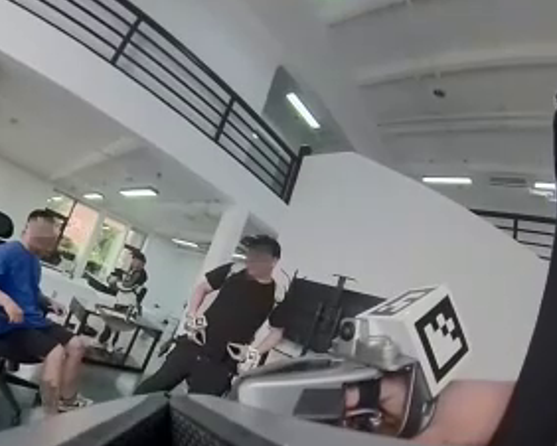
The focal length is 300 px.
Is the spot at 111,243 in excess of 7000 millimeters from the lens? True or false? False
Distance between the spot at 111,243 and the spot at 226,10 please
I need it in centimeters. 450.8 centimeters
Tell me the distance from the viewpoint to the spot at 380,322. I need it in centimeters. 25.9 centimeters
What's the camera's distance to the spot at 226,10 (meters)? 3.707 meters
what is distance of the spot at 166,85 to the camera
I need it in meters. 3.010 meters
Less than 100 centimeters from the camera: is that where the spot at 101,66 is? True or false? False
